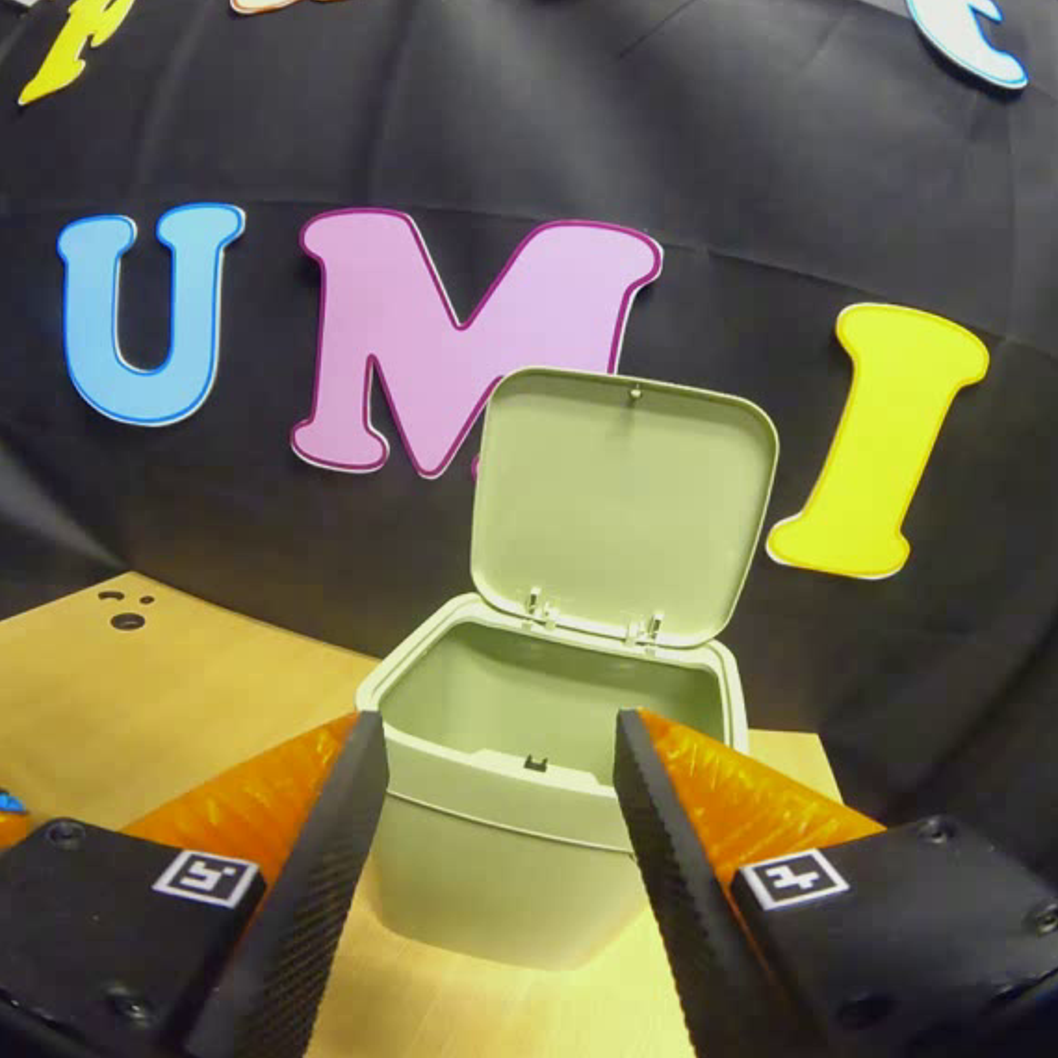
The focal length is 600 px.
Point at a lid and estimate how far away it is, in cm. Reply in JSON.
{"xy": [628, 457], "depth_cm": 36.5}
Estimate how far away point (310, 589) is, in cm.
71.1
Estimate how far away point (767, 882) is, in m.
0.059
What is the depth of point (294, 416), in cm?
60.6
